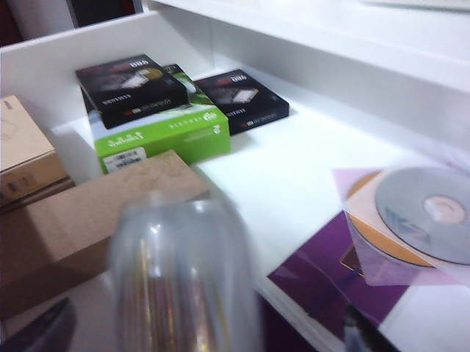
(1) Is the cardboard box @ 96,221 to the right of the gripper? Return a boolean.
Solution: false
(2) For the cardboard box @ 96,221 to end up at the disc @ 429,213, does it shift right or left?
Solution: right
